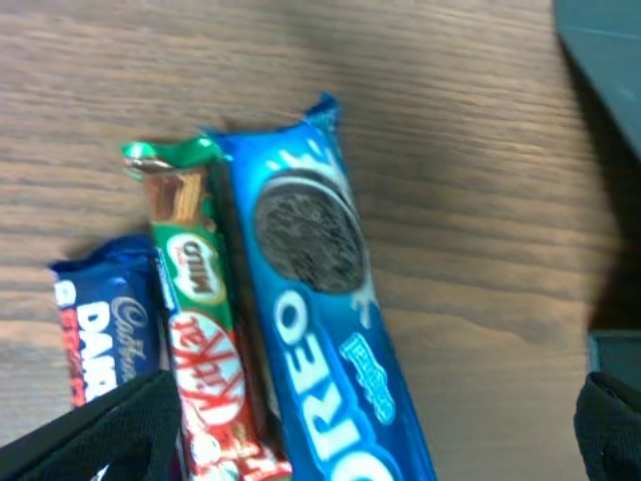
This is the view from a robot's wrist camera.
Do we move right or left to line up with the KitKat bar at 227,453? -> The KitKat bar at 227,453? left.
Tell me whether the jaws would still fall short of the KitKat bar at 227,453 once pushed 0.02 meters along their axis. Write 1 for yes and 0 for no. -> 1
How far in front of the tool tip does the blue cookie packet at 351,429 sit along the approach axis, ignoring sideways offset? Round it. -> About 0.03 meters, forward only.
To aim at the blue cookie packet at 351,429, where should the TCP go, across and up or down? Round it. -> 0.01 meters to the left and 0.05 meters down in the gripper's own frame.
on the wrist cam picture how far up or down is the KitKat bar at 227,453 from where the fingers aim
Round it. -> Should be 0.06 meters down.
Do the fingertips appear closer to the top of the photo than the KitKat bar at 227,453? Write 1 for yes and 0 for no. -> 1.
